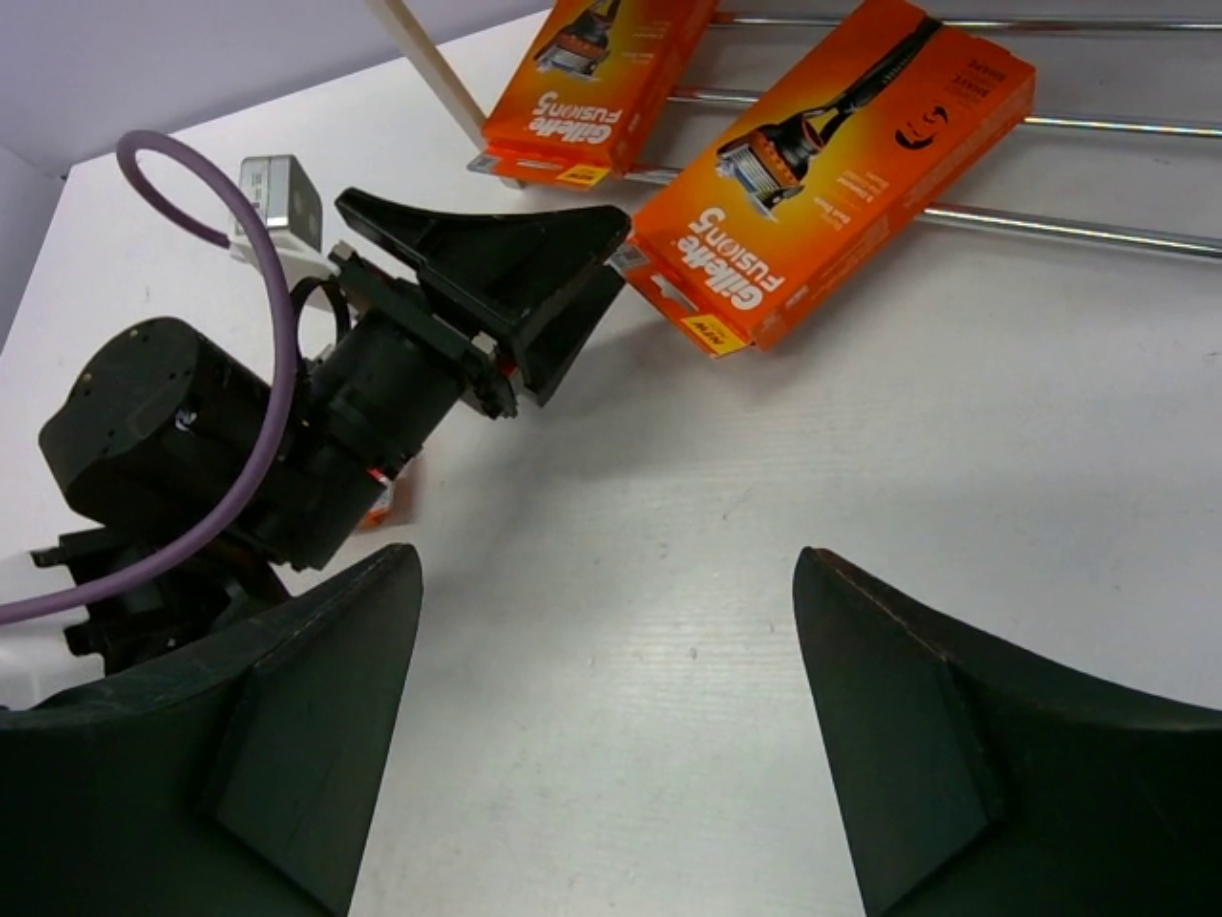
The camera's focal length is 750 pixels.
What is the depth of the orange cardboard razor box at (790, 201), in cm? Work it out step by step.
Real size ≈ 19.5 cm
Edge pixels: (668, 316), (970, 35)
Size in pixels = √((970 - 668)² + (316 - 35)²) = 413 px
Depth = focal length × real size / size in pixels = 750 × 19.5 / 413 = 35.4 cm
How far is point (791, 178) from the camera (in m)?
0.363
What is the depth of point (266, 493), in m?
0.290
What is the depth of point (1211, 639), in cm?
28.2
